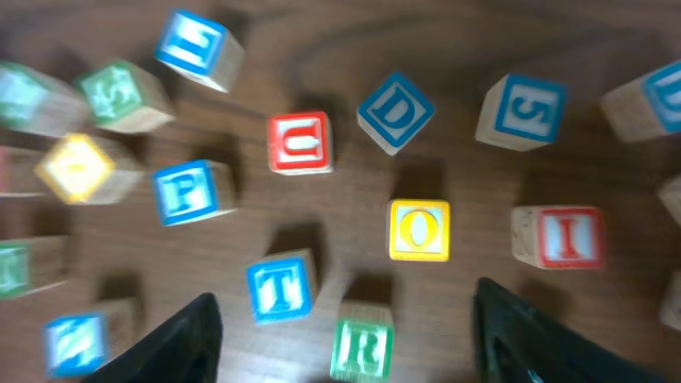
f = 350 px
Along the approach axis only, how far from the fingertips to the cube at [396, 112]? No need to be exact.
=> 107 mm
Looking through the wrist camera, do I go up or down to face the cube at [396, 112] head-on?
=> up
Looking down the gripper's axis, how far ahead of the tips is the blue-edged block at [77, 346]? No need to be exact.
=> 62 mm
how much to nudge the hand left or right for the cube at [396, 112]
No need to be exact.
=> 30 mm to the right
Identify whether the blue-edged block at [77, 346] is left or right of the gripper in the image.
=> left
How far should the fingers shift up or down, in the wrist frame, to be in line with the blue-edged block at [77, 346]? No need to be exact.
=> 85 mm down
